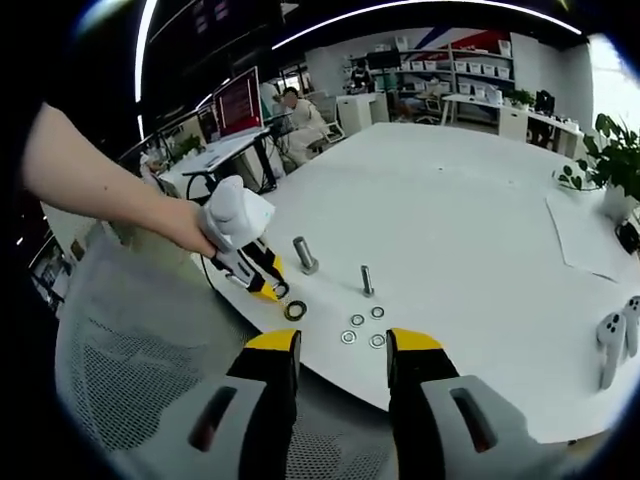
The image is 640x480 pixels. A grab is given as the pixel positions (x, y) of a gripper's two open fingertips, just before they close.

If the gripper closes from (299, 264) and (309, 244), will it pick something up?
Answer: Yes

